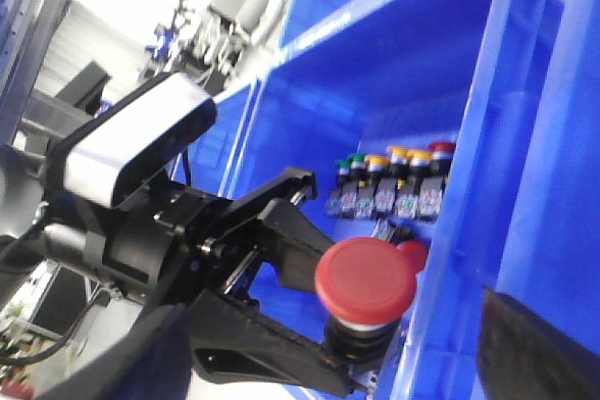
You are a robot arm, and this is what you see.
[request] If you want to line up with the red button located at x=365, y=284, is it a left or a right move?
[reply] right
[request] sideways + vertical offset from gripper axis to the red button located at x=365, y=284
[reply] right 1.2 centimeters / down 2.4 centimeters
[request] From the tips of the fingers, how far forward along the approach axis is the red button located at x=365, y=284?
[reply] 6.5 centimeters
